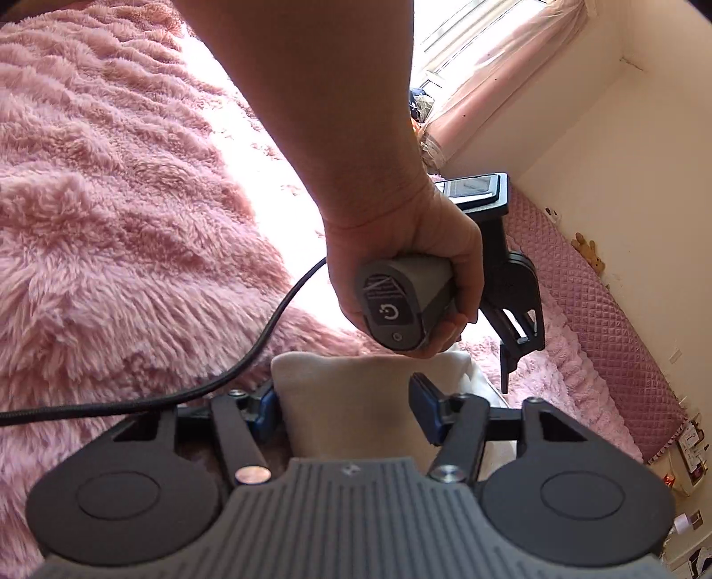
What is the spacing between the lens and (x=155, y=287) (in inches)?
4.83

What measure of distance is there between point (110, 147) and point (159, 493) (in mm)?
201

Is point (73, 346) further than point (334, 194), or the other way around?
point (334, 194)

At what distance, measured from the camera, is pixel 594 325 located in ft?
5.12

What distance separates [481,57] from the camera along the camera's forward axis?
1297mm

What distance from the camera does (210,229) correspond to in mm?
176

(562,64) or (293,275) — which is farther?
(562,64)

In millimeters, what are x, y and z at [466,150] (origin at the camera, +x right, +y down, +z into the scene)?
(621, -815, 1620)

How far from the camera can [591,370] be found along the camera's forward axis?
1.40 metres

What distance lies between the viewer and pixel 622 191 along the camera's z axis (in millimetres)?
1713

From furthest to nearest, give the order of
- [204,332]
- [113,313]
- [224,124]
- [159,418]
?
[224,124] → [204,332] → [113,313] → [159,418]

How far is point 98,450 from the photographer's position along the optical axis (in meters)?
0.05

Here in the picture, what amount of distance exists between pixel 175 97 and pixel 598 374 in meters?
2.03

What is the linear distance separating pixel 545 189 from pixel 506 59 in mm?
1133

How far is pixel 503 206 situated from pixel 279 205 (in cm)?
17.7

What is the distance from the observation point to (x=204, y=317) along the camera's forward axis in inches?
5.26

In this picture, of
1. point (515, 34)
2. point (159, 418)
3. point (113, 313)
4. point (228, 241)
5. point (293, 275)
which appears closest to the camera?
point (159, 418)

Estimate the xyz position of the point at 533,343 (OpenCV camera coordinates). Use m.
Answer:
(0.134, 0.032, 0.221)

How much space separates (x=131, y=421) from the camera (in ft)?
0.23

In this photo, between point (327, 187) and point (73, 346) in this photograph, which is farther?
point (327, 187)

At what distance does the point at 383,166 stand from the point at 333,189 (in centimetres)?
2.3

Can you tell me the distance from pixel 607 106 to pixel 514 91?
52.36 inches

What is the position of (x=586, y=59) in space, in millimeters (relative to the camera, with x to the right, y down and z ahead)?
(1538, -1582, 1336)
